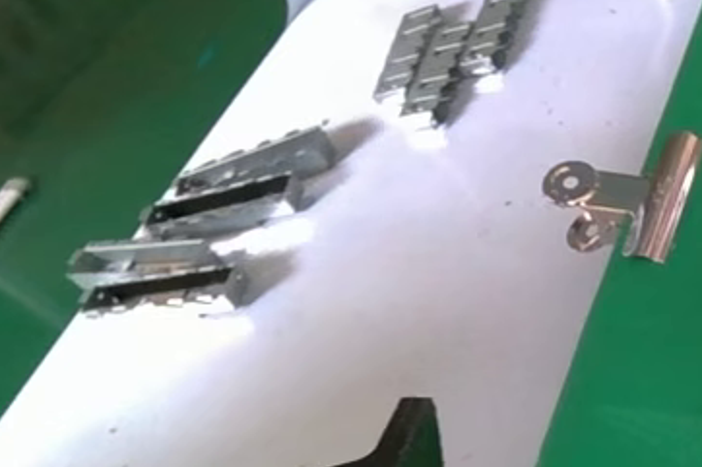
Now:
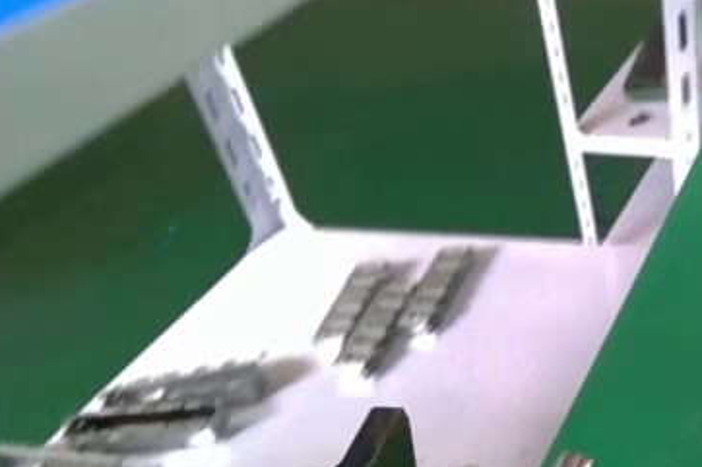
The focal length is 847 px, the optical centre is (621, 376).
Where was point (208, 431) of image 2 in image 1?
[285, 204]
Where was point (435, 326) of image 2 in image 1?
[500, 64]
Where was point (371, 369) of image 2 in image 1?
[440, 117]
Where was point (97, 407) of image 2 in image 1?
[172, 196]
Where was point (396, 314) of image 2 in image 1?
[456, 57]
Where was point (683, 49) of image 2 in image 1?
out of view
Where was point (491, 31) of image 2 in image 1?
out of view
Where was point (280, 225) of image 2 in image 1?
out of view
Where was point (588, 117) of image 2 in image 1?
out of view
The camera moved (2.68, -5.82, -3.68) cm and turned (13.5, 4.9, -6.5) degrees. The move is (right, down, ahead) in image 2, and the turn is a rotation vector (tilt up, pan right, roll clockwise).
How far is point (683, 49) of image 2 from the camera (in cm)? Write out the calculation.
Match in image 1: out of view, so can't triangulate
Estimated depth ≈ 67.7 cm
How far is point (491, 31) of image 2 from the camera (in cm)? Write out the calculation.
Match in image 1: out of view, so can't triangulate
Estimated depth ≈ 326.9 cm
